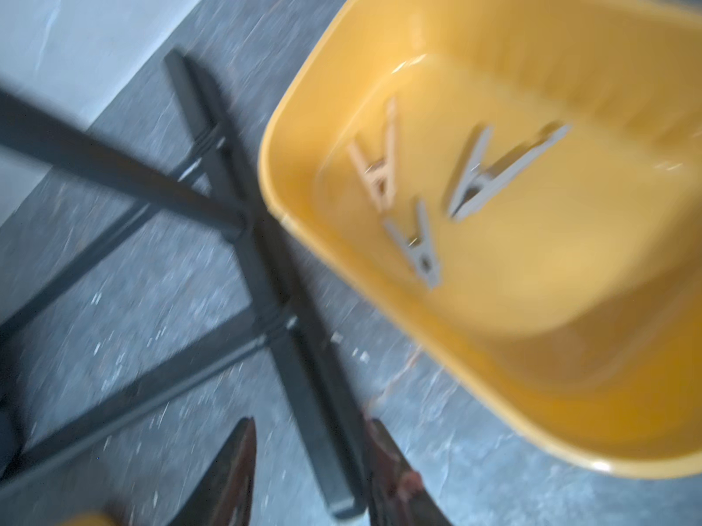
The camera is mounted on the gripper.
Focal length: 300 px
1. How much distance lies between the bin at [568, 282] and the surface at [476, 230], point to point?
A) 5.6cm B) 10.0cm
A) 5.6cm
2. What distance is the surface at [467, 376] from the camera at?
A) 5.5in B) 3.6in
A) 5.5in
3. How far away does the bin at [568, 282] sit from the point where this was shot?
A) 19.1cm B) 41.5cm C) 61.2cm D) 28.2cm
A) 19.1cm
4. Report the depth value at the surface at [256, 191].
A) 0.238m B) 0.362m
A) 0.238m
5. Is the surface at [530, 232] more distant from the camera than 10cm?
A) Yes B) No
A) Yes
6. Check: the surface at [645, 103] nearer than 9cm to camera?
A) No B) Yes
A) No
